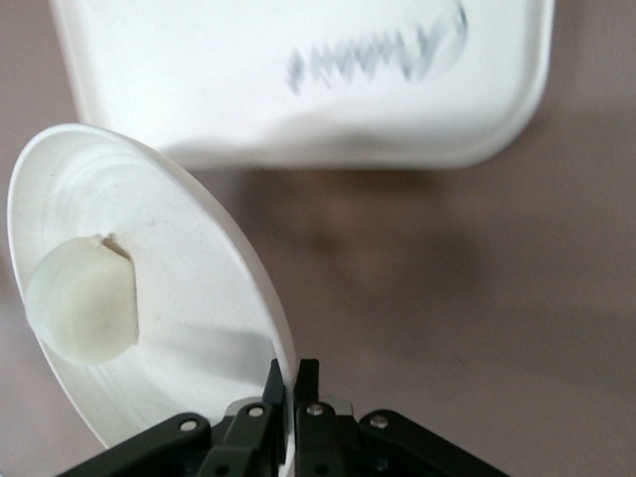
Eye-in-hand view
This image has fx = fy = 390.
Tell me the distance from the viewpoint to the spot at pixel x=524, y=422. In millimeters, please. 182
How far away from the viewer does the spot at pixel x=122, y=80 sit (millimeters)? 262
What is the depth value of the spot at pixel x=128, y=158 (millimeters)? 176
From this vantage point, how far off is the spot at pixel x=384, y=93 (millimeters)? 169
